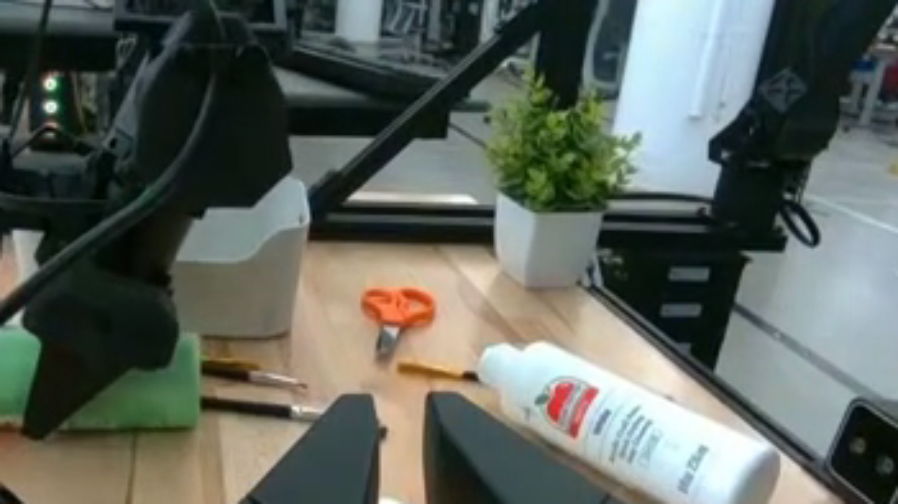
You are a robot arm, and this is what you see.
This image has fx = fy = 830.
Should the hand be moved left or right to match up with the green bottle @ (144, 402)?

That's left.

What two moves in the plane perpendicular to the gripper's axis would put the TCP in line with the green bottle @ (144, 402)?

The gripper should go 4.0 in left and 5.6 in down.

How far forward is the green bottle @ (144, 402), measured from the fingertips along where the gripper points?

It's 10.5 in.

